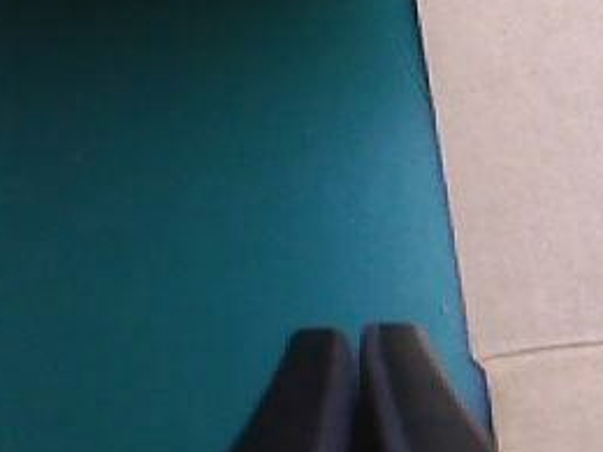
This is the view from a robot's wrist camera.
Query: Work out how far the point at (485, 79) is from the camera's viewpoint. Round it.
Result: I'd estimate 0.23 meters.
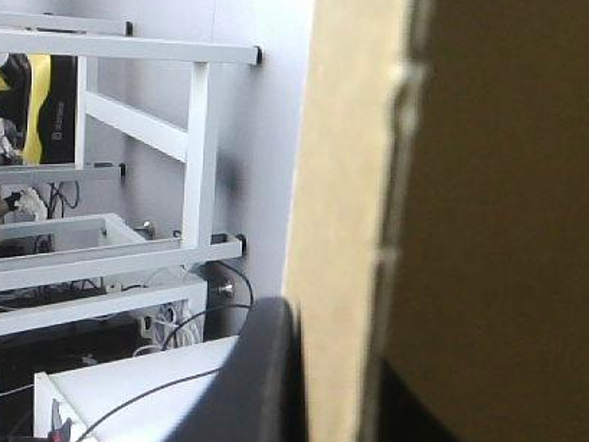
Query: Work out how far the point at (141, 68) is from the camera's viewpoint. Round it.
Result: I'd estimate 2.41 meters.
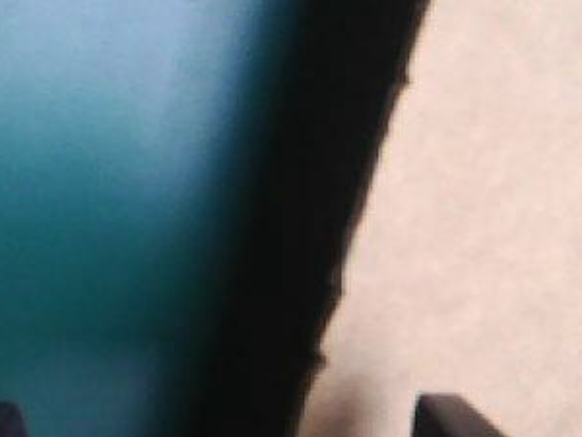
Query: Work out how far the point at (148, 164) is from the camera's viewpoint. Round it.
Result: I'd estimate 0.13 meters.
